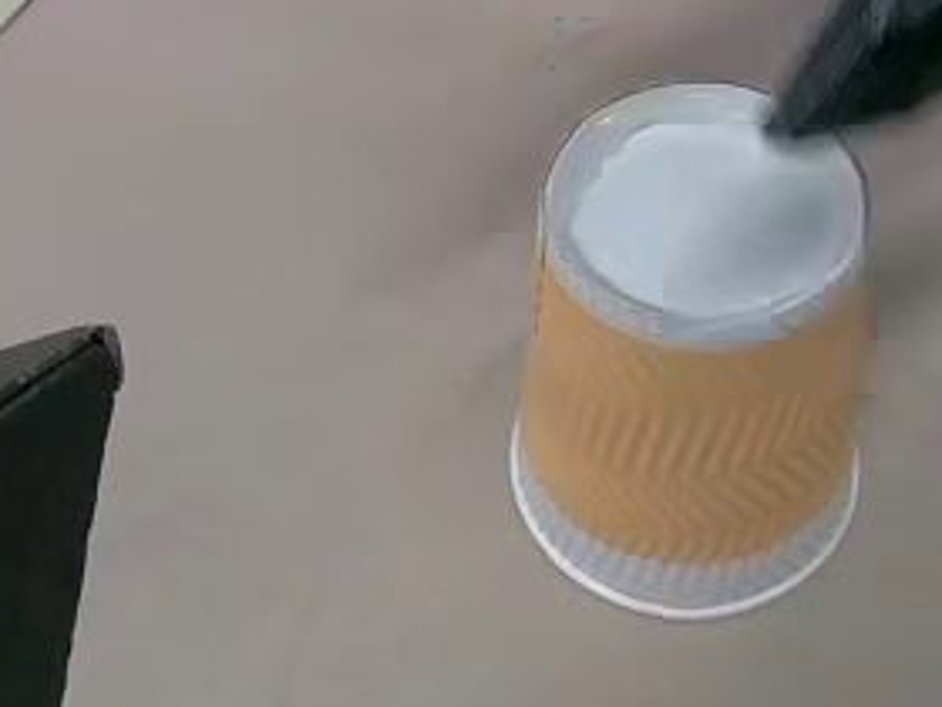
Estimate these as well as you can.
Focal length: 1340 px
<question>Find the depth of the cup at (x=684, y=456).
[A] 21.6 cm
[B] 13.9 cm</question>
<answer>A</answer>
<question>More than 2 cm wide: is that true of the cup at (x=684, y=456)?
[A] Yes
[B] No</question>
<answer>A</answer>
